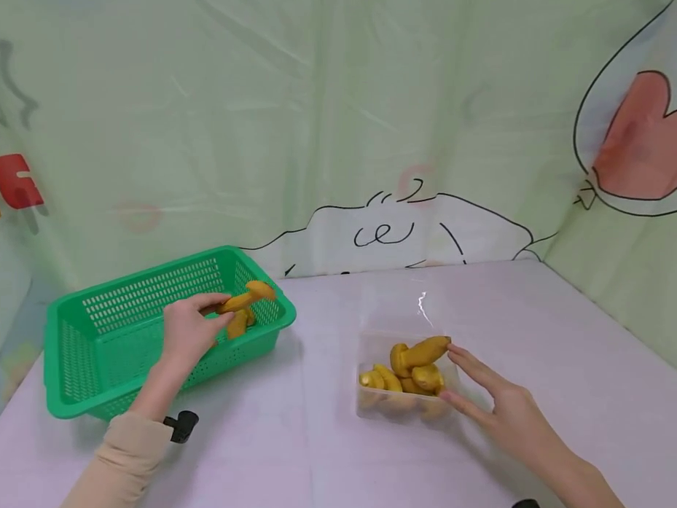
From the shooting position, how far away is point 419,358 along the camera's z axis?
1.666 feet

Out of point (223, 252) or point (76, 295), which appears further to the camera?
point (223, 252)

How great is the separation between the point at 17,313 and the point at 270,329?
42.8cm

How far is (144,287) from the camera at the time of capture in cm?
60.9

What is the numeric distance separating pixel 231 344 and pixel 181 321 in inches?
3.58

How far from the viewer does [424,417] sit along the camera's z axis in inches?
19.31

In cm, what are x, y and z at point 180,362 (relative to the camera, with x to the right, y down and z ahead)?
(-17.7, 13.5, 36.5)

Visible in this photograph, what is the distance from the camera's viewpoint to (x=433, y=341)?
50.1 centimetres

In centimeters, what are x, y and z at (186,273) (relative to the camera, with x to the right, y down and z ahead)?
(-29.4, 4.3, 63.8)

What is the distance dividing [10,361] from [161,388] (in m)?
0.358

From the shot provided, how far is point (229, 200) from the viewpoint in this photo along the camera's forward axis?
590mm

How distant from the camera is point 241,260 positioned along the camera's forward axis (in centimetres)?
64.6

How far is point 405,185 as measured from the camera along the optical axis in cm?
62.6

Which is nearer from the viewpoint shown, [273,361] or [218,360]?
[218,360]

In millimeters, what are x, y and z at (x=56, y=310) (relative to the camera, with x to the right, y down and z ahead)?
(-457, 102, 492)

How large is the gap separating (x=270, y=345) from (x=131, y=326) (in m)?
0.285

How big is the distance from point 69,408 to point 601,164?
0.915m

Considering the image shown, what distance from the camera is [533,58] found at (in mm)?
547

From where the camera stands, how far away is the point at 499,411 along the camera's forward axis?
0.398 meters

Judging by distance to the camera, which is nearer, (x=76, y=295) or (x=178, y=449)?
(x=178, y=449)

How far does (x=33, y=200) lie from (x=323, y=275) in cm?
57.0
